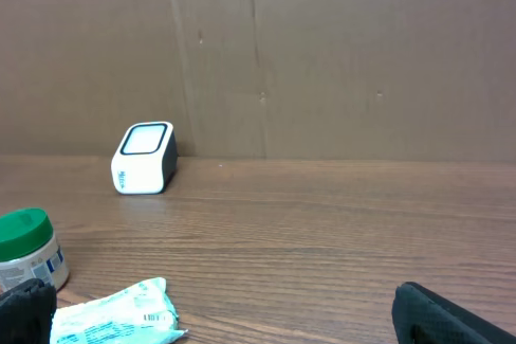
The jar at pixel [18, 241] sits 32.3 cm from the gripper's fingertips.
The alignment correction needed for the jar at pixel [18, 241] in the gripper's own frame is 21.2 cm to the left and 13.2 cm down.
